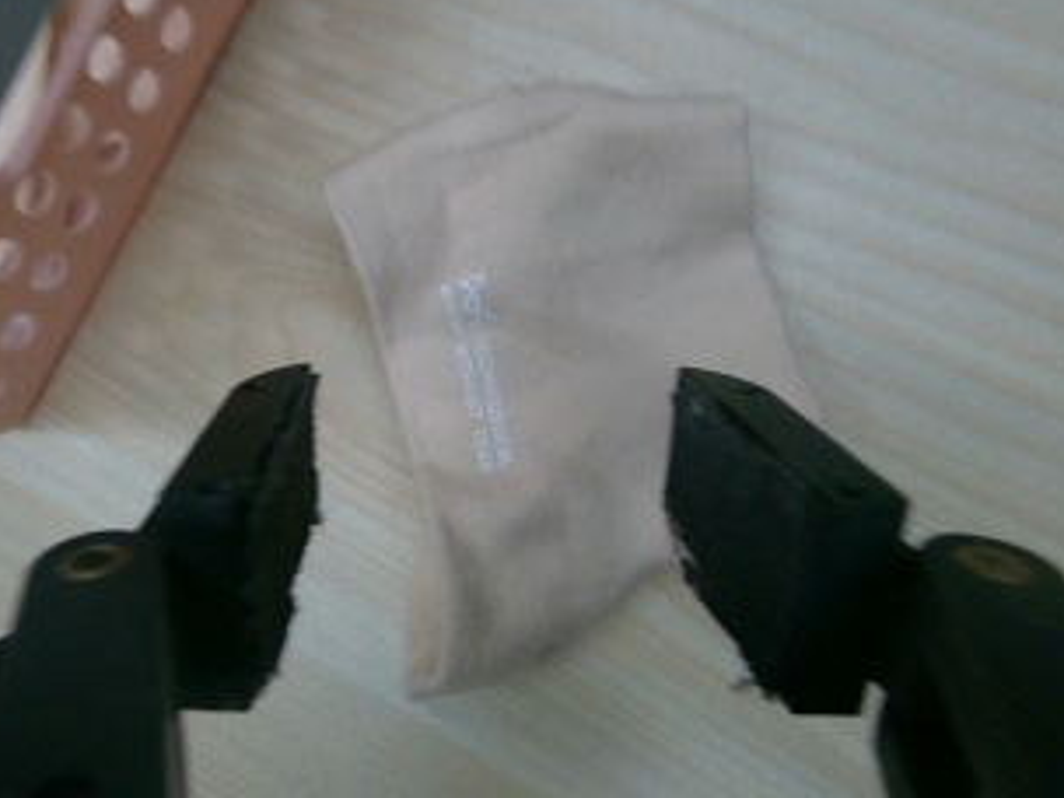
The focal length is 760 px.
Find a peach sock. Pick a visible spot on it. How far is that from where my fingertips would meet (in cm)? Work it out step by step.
Where the fingertips would meet: pixel (485, 421), depth ≈ 11.2 cm
Peach sock: pixel (572, 362), depth ≈ 16.7 cm
Ahead = object depth - fingertip depth = 16.7 - 11.2 = 5.5 cm
Right of the fingertips ≈ 2.3 cm
Down from the fingertips ≈ -1.0 cm
Distance = √(ahead² + right² + down²) = √(5.5² + 2.3² + (-1.0)²) = 6.0 cm
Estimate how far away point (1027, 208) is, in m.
0.156
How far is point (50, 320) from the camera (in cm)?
17.6
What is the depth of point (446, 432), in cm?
17.0
